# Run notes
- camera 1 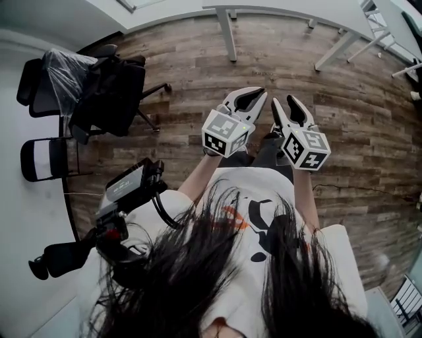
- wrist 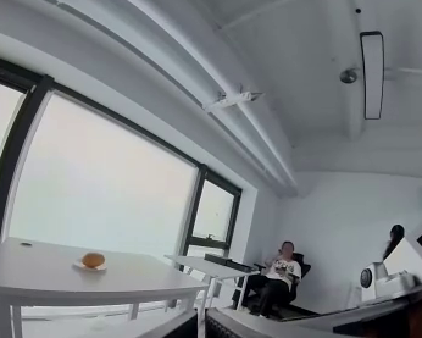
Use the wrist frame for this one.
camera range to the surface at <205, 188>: 7.2 ft.
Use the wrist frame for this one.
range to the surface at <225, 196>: 8.1 ft.
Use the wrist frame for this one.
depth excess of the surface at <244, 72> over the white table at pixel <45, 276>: 5.8 ft.
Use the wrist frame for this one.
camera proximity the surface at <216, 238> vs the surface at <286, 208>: The surface at <216, 238>.
